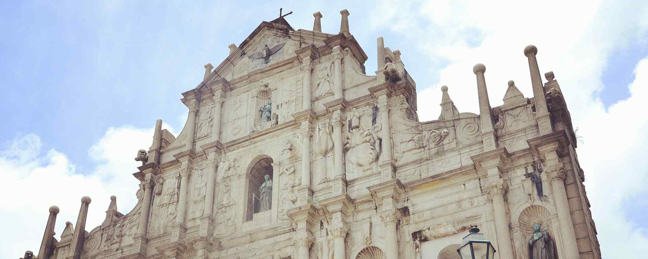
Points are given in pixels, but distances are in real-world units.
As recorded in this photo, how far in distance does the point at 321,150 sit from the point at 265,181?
2147mm

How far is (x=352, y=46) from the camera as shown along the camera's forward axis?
19.2 m

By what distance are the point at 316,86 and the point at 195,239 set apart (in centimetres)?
480

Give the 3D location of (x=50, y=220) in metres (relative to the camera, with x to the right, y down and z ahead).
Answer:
(-7.27, 2.43, 19.93)

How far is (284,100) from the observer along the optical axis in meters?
19.0

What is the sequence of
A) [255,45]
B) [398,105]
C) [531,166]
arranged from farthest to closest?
[255,45]
[398,105]
[531,166]

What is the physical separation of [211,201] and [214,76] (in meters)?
4.23

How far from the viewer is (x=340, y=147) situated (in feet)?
55.4

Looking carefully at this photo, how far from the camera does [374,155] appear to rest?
1639 cm

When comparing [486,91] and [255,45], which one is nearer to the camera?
[486,91]

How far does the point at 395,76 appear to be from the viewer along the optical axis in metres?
17.2

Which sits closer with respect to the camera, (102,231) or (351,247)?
(351,247)

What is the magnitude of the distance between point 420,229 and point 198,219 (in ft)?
19.1

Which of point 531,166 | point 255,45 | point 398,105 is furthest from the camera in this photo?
point 255,45

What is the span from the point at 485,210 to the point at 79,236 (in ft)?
35.3

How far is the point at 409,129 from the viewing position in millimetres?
16450

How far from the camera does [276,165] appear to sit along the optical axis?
1777 centimetres

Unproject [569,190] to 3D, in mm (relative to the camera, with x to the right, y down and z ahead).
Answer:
(4547, 1126, 13860)

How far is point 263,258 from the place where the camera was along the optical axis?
643 inches

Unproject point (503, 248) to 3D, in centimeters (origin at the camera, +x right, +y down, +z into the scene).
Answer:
(322, 214, 1343)

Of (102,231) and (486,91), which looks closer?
(486,91)

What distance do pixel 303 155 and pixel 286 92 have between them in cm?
257

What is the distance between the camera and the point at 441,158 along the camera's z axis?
15512 mm
